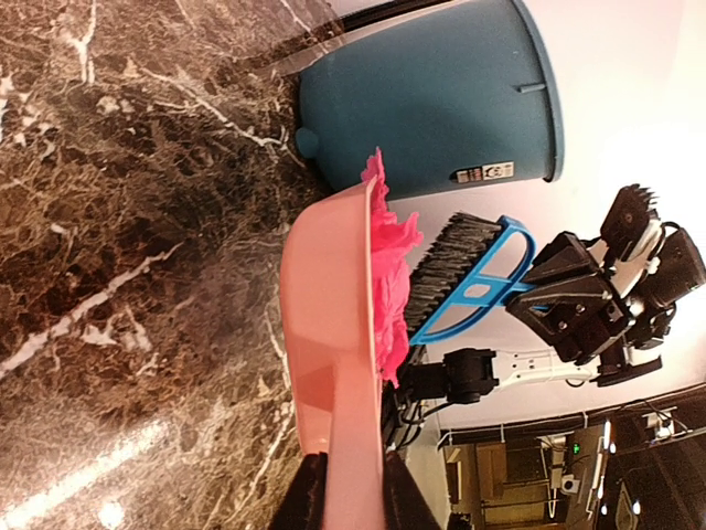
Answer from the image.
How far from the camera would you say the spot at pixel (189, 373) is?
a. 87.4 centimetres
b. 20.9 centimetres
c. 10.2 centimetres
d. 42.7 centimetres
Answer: b. 20.9 centimetres
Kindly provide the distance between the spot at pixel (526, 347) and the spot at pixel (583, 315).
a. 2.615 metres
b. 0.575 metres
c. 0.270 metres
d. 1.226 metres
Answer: b. 0.575 metres
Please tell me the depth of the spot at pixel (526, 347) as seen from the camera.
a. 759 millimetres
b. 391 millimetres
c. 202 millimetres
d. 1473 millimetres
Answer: a. 759 millimetres
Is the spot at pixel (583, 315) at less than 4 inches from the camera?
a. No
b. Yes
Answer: a. No
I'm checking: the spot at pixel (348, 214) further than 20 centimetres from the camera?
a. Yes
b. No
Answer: b. No
